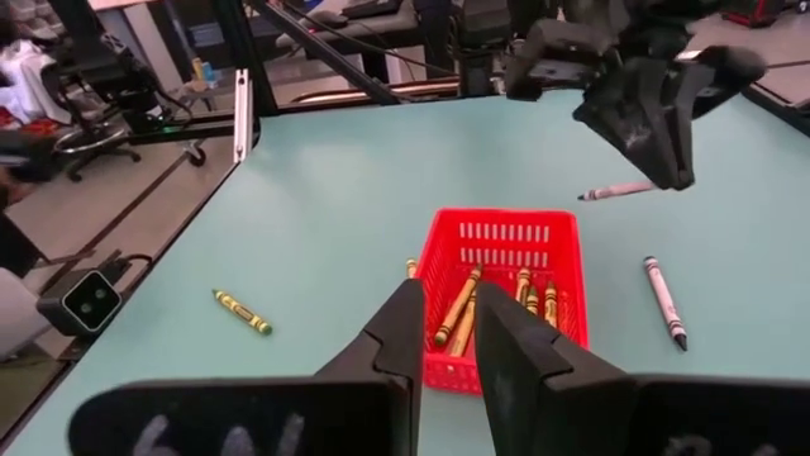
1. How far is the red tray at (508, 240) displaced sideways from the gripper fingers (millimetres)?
right by 73 millimetres
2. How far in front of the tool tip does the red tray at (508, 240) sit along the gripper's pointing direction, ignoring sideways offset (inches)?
9.1 inches
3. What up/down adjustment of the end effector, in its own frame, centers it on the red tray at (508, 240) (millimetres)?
down by 74 millimetres
